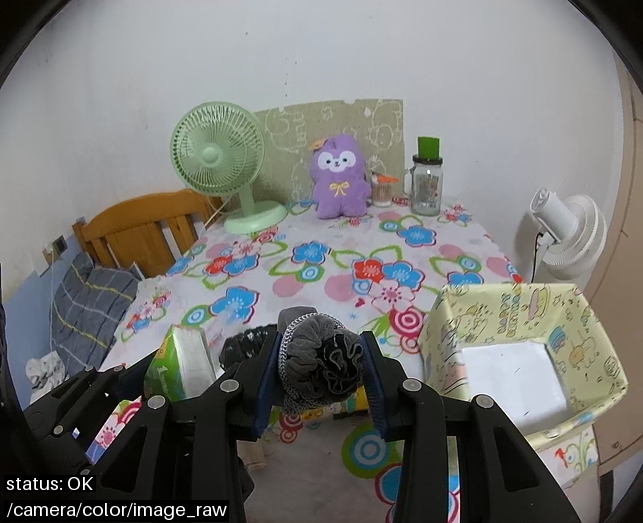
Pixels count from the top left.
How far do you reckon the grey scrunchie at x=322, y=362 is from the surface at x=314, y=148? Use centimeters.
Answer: They're about 59.4 cm apart.
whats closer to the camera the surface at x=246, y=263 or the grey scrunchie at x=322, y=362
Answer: The grey scrunchie at x=322, y=362 is in front.
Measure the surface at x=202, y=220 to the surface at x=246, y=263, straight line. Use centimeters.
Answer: approx 38.1 cm
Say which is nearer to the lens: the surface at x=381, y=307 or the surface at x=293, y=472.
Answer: The surface at x=293, y=472 is closest.
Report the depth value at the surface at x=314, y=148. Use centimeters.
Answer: Maybe 56.9 cm.
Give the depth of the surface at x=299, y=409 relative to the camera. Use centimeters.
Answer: It's about 9.9 cm away.
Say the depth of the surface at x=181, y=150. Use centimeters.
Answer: Roughly 41.6 cm.
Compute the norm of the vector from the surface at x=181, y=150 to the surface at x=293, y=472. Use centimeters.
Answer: Best guess: 57.2 cm.
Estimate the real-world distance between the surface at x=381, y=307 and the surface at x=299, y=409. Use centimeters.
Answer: About 25.0 cm.
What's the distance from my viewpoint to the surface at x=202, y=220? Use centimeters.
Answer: Around 72.0 cm.
